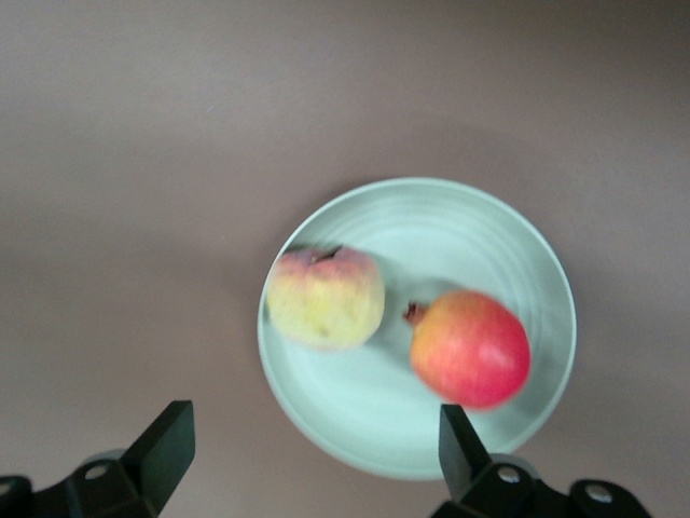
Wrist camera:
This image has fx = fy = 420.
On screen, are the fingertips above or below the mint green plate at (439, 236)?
below
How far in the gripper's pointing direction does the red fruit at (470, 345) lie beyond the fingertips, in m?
0.08 m
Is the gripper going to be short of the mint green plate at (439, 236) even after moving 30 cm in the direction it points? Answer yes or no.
no
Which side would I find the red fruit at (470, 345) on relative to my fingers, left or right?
right
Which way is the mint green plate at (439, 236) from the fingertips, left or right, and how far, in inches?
3 in to the right
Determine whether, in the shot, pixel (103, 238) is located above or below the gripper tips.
above
